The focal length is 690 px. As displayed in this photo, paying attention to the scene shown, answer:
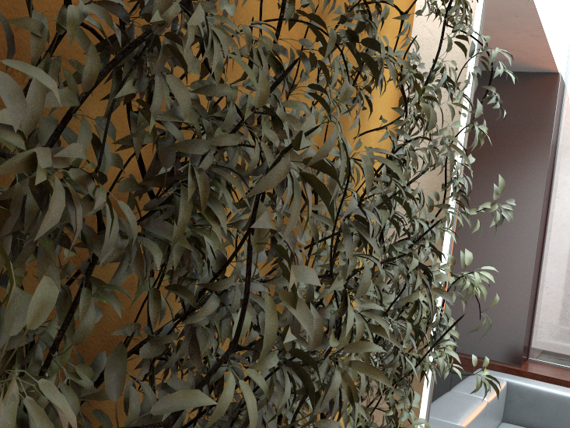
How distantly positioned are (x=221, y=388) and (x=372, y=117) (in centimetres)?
157

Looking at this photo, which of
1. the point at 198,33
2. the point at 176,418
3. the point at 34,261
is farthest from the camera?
the point at 34,261

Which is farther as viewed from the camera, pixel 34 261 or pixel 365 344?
pixel 34 261

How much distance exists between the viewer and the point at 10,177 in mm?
1109

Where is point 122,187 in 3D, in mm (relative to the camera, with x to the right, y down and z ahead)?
(-230, -38, 964)

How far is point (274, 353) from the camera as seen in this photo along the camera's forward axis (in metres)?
0.95

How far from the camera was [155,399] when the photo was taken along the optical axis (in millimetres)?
1065

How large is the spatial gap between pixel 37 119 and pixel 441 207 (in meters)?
1.97

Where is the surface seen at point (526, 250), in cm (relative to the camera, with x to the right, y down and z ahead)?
(195, 30, 573)

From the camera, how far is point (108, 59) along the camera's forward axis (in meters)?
0.99

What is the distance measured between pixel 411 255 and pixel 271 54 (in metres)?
0.58

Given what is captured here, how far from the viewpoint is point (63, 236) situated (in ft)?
3.12

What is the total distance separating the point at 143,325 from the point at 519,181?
4855 mm

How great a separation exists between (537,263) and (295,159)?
205 inches

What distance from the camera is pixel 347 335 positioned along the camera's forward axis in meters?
1.18

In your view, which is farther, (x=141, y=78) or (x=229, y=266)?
(x=229, y=266)

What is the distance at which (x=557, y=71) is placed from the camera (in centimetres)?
569

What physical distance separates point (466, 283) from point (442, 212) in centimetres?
42

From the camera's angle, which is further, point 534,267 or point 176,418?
point 534,267

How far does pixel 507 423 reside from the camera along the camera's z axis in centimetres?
473

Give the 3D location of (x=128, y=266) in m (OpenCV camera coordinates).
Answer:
(-0.22, 0.07, 0.97)

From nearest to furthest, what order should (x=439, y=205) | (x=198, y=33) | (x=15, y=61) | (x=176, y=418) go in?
(x=15, y=61) < (x=176, y=418) < (x=198, y=33) < (x=439, y=205)

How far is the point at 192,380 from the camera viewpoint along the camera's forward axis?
1212 mm
